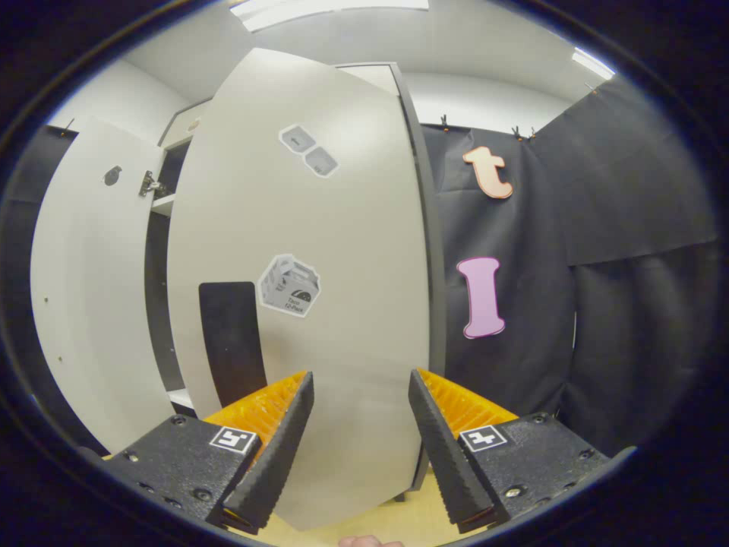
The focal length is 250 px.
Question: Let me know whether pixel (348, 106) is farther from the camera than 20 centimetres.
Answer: yes

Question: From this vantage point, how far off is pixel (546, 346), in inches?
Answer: Roughly 28.2 inches.

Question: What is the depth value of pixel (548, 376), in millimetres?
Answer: Depth: 703 millimetres.

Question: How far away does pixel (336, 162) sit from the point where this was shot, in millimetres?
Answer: The depth is 267 millimetres.

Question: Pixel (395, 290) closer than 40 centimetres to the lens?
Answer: yes

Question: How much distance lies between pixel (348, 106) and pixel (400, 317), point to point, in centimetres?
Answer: roughly 33.8 centimetres

